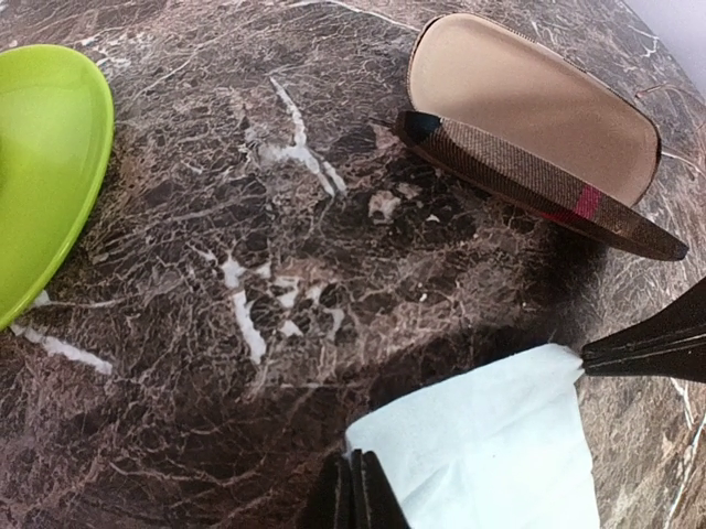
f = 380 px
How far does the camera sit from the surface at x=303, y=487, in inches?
4.5
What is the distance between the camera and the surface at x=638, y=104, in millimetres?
253
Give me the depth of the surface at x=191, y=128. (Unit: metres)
0.147
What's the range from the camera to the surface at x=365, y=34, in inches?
7.4
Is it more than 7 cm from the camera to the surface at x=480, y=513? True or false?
True
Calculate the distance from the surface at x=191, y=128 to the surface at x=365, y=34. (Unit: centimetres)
11.5
